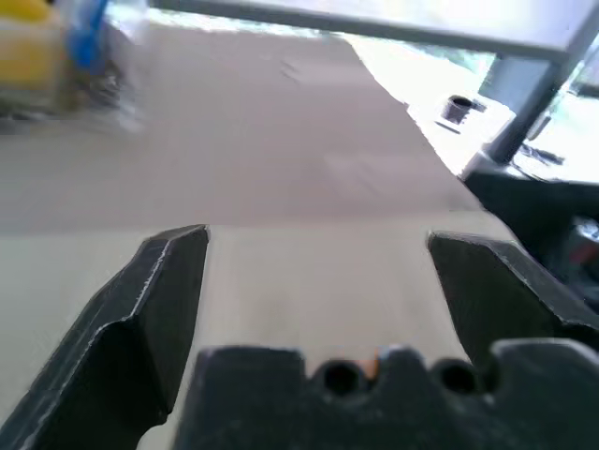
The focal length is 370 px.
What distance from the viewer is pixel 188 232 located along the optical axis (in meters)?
0.09

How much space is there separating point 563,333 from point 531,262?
0.054ft

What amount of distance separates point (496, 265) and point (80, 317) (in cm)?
7.7

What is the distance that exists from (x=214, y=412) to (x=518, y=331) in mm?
55

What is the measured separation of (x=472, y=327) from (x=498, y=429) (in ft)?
0.13

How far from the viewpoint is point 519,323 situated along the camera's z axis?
0.217 feet

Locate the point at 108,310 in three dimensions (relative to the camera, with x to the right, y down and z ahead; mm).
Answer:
(-31, 14, 60)

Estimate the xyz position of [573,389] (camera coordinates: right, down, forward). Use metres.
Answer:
(0.038, 0.022, 0.049)

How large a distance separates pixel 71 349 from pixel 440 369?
0.184ft

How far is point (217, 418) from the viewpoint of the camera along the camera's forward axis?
0.149 ft

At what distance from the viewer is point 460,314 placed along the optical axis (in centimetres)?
8.7

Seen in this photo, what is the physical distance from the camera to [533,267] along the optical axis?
70 millimetres

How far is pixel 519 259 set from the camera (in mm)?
72

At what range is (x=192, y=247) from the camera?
3.48 inches

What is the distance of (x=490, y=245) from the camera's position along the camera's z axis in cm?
7.7

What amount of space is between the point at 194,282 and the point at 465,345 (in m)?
0.06

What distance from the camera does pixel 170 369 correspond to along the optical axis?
0.225ft

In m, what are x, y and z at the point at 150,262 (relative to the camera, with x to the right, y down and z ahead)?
(-0.028, 0.007, 0.070)
